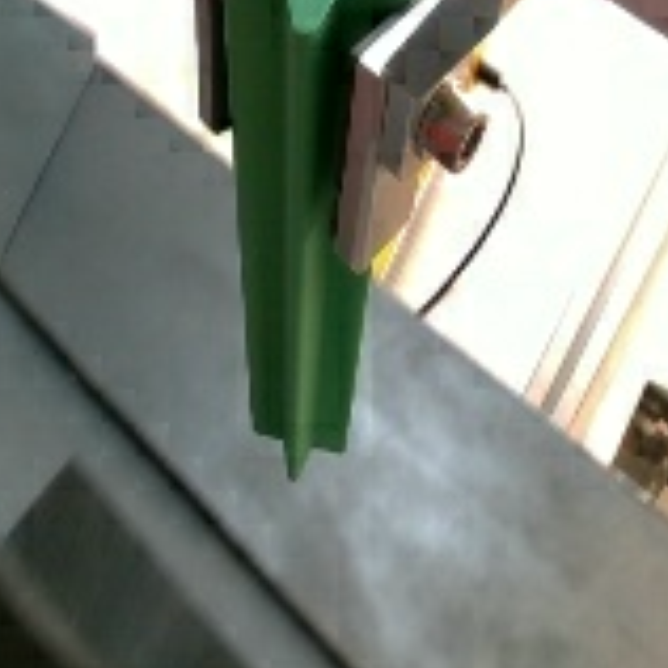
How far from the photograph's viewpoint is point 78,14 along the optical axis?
0.746 m

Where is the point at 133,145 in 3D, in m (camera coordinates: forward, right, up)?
(0.564, -0.177, 0.125)

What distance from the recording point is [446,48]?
0.105m

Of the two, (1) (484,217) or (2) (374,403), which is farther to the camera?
(1) (484,217)

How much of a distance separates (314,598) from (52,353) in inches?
9.08

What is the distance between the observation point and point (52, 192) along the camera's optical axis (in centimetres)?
52.8

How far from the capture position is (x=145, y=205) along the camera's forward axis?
1.750 feet

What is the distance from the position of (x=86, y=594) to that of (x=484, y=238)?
1.383 feet

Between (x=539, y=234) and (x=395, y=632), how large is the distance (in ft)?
1.002

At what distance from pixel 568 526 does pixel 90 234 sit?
382 millimetres

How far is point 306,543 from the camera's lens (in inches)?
16.42

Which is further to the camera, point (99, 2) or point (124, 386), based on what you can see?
point (99, 2)

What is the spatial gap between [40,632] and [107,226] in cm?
37.3

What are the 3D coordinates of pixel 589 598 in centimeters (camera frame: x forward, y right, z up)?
(42.7, 15.4, -12.0)

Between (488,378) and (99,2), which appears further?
(99,2)

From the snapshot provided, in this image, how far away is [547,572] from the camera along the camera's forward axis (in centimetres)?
43.1

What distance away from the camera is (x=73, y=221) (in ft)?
1.694

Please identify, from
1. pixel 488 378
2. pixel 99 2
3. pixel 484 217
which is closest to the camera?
pixel 488 378

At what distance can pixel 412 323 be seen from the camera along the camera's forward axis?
51.4 cm

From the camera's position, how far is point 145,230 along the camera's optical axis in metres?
0.522

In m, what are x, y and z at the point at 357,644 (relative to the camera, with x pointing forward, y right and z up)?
(0.392, 0.013, -0.134)

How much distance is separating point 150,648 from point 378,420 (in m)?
0.229

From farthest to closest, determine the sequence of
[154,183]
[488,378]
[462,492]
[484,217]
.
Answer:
[484,217] > [154,183] > [488,378] > [462,492]
